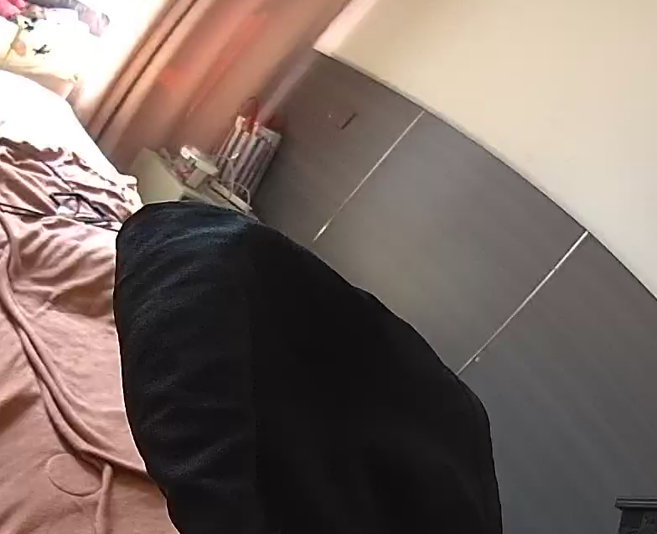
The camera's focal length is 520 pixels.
Input: What distance is the surface at x=542, y=184 from the camera at?
Output: About 1.50 m.
Input: Camera-to-surface at x=24, y=373 range?
Output: About 0.44 m.
Input: Give the depth of the surface at x=416, y=147 relative to the camera.
Output: About 1.74 m.
